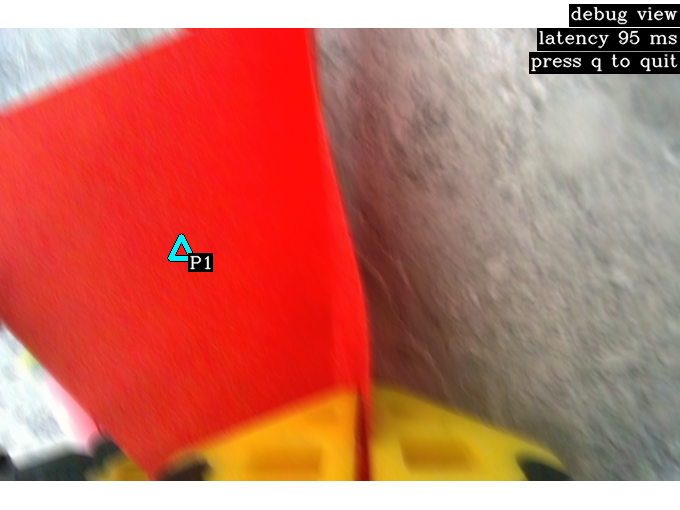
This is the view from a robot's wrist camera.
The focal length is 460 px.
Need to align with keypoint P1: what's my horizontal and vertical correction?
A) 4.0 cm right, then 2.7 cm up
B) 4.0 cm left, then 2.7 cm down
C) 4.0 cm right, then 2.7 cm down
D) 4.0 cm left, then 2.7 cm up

D) 4.0 cm left, then 2.7 cm up

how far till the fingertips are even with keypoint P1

2.0 cm

